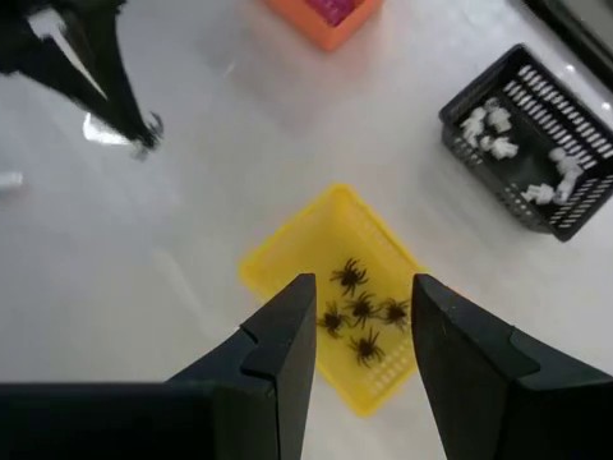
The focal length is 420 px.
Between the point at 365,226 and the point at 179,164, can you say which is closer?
the point at 365,226

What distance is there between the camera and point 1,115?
1.365 ft

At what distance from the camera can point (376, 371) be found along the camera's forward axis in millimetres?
357

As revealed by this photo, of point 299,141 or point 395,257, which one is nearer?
point 395,257

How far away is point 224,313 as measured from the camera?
37.7cm

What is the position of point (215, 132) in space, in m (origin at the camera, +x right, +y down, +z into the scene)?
(-0.088, -0.095, 0.411)

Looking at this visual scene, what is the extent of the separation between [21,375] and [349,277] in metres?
0.29

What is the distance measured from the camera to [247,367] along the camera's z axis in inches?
2.46

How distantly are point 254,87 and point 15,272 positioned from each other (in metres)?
0.28

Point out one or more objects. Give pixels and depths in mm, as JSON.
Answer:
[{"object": "yellow basket", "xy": [348, 307], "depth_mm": 373}]

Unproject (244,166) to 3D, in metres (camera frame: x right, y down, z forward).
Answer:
(-0.059, -0.061, 0.404)

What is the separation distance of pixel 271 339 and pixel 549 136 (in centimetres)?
42.7

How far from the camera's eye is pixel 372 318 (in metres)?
0.37

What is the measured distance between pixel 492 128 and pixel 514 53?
7.1 cm

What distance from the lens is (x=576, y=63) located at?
1.401 ft

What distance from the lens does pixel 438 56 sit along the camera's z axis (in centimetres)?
42.7

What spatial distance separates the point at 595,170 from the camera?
1.251 feet

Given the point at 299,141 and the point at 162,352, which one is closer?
the point at 162,352
